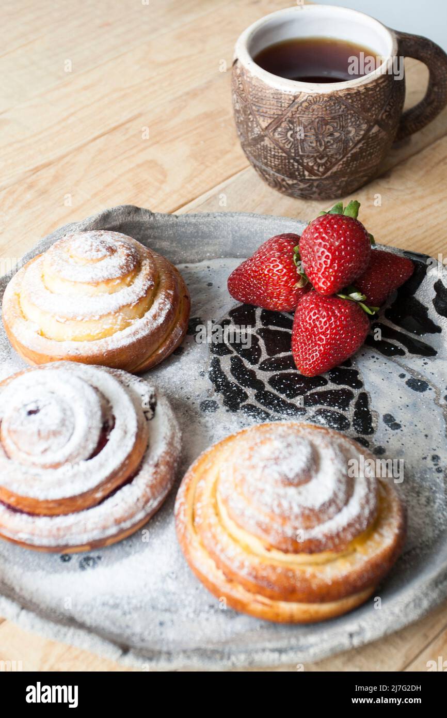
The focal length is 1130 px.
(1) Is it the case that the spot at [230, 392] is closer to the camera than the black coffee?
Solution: Yep.
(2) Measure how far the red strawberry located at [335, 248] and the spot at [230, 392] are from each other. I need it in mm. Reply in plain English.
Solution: About 84 mm, straight-line.
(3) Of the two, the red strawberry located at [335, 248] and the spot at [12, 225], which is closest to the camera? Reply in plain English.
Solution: The red strawberry located at [335, 248] is nearer the lens.
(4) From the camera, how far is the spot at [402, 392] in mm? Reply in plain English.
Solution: 535 mm or so.
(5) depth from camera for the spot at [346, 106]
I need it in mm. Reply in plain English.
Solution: 580 mm.
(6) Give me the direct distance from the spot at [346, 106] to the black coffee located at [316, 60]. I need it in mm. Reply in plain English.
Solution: About 53 mm, straight-line.
